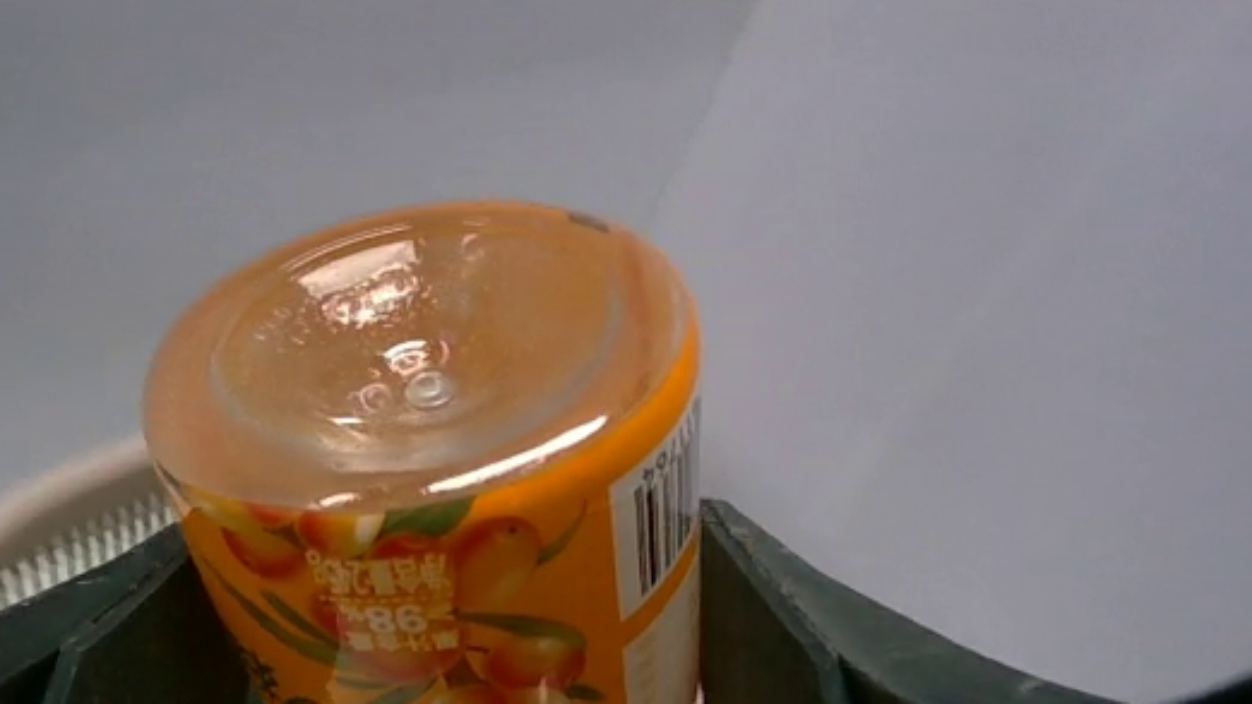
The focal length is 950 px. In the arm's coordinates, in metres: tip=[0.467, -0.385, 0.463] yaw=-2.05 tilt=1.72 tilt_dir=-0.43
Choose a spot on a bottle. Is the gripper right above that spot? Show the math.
Bottle: at (424, 419)
Spot straight below the gripper: (476, 516)
Error right in the picture ≈ -0.015 m
Error up in the picture ≈ -0.025 m (measured in the arm's xy plane; from this camera angle, the point appears above the landing spot)
Picture right, in the arm's axes = (cos(yaw), sin(yaw)) = (cos(-2.05), sin(-2.05)) = (-0.461, -0.887)
Picture up, in the arm's axes = (-sin(yaw), cos(yaw)) = (0.887, -0.461)
Move = error right · picture right + error up · picture up = -0.015 · (-0.461, -0.887) + (-0.025) · (0.887, -0.461) = (-0.015, 0.025) m
Target = tip + move = (0.467, -0.385) + (-0.015, 0.025) = (0.452, -0.360) m
Distance to move = √((-0.015)² + 0.025²) = 0.029 m
Lined up (within 0.02 m)? 0.029 ≥ 0.02, so no
